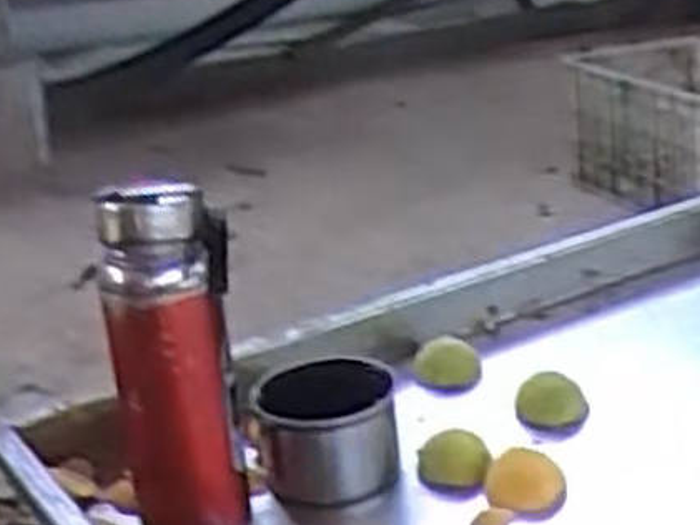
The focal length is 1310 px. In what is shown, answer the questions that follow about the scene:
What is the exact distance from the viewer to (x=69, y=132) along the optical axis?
2.644 metres

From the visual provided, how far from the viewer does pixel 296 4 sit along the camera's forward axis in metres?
2.839

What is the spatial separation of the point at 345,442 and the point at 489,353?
280 mm

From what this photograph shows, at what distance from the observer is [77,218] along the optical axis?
2.482 metres

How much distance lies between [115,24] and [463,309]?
175.5 cm

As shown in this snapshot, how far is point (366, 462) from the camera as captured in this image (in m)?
0.954

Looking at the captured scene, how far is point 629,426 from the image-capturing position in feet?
3.357

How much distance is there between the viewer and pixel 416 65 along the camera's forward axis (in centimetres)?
292.6

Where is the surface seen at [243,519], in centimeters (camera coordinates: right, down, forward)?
(-7.3, 17.7, 90.6)

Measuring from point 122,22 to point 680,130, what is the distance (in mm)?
1168

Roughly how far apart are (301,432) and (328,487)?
0.053 meters

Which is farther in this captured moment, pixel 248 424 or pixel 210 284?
pixel 248 424

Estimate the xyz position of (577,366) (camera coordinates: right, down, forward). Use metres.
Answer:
(0.192, 0.088, 1.092)

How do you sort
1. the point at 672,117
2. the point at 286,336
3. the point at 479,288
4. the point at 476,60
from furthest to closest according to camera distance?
the point at 476,60 → the point at 672,117 → the point at 479,288 → the point at 286,336

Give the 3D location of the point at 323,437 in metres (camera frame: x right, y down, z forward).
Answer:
(-0.019, 0.124, 0.923)

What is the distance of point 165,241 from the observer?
82.4 cm

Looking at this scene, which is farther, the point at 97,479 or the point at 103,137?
the point at 103,137

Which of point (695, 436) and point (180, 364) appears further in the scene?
point (695, 436)

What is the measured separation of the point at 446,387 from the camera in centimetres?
111.0

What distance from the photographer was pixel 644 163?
251.4cm

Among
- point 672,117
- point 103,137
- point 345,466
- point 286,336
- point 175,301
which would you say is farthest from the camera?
point 103,137

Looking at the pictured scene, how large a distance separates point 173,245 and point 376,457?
9.40 inches

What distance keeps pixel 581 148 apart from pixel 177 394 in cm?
187.6
